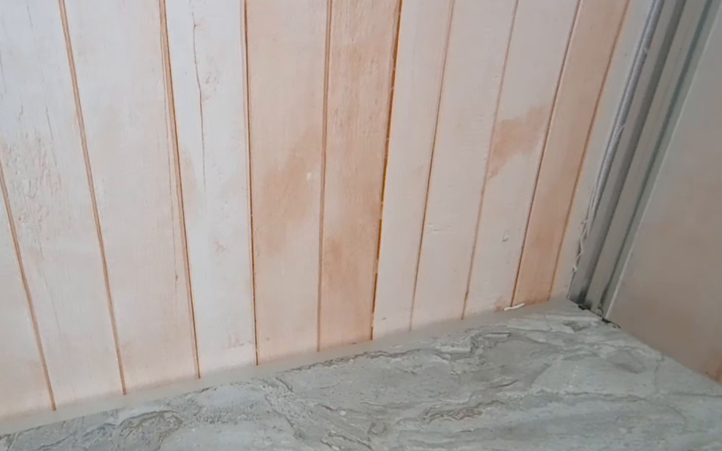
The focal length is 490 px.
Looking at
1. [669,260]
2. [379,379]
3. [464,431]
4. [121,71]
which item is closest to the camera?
[121,71]

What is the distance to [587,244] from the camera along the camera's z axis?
2.132 ft

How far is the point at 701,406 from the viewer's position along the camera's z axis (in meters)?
0.49

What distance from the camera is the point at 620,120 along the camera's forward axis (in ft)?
2.02

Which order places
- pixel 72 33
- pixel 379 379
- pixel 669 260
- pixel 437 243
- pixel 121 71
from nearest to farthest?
pixel 72 33 → pixel 121 71 → pixel 379 379 → pixel 437 243 → pixel 669 260

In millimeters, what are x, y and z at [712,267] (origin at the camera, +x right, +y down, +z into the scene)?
(316, 45, 584)

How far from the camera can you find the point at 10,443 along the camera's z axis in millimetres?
323

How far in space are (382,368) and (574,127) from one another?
0.987 feet

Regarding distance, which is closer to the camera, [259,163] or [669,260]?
[259,163]

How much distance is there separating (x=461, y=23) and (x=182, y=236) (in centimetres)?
29.2

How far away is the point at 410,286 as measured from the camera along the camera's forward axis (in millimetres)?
548

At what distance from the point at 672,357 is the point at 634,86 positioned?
0.855 feet

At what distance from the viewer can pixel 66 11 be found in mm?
322

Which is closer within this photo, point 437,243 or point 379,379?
point 379,379

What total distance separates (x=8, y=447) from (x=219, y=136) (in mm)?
296

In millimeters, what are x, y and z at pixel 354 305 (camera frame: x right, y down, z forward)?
(-10, 78, 518)

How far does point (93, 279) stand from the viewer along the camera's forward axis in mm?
376

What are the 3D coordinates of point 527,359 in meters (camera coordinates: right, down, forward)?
(0.148, 0.122, 0.519)

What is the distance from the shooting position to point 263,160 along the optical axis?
0.42 meters

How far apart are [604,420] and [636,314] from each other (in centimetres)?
21.5

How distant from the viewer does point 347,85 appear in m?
0.45

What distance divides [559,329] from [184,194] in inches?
15.98
